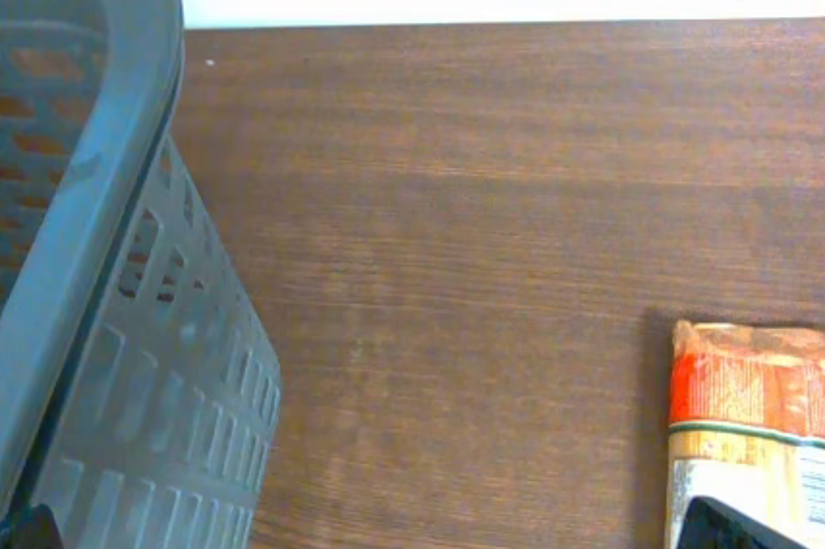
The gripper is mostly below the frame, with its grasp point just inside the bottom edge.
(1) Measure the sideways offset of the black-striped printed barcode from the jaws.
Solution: 22.5 centimeters to the right
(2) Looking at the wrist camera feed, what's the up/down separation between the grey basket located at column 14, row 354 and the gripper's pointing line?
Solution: 1.2 centimeters up
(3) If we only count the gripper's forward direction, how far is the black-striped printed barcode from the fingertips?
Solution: 17.8 centimeters
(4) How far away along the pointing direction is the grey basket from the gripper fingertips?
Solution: 3.5 centimeters
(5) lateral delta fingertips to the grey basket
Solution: 6.9 centimeters to the left
